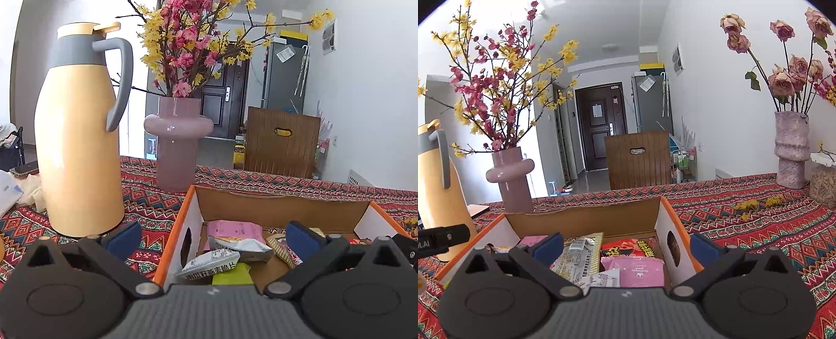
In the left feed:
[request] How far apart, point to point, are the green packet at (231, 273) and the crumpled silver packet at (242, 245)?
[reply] Roughly 56 millimetres.
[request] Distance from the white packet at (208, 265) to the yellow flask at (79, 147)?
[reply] My estimate is 213 millimetres.
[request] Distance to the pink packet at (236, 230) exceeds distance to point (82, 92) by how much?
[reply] My estimate is 79 millimetres.
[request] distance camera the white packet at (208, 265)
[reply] Its depth is about 197 millimetres.
